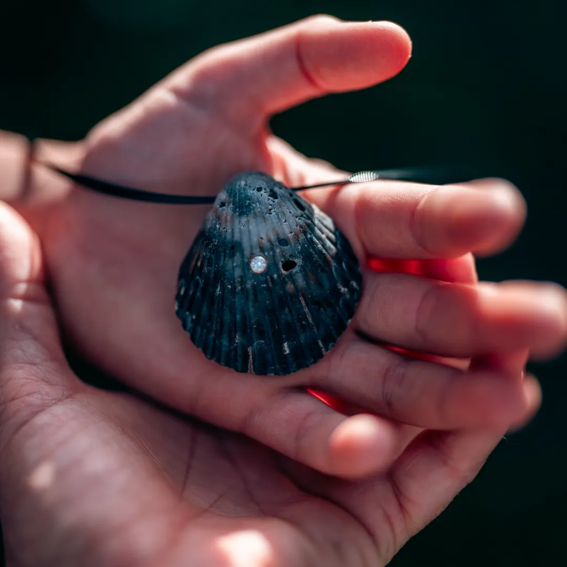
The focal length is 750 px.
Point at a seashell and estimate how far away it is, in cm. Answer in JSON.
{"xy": [267, 281], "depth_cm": 17.8}
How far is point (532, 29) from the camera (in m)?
0.254
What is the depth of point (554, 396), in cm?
22.7
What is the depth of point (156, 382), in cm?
19.0
